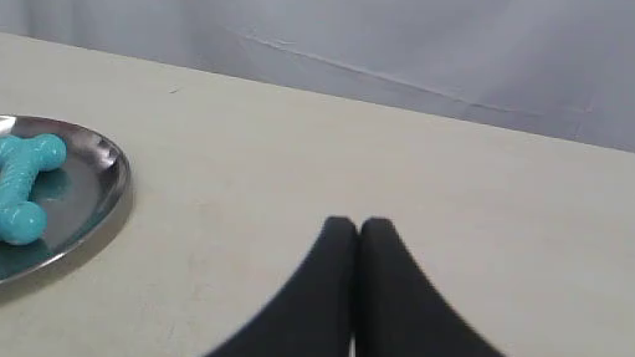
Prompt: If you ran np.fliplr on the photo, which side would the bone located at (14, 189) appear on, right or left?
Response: Right

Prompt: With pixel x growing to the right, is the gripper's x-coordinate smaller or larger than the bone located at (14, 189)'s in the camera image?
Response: Larger

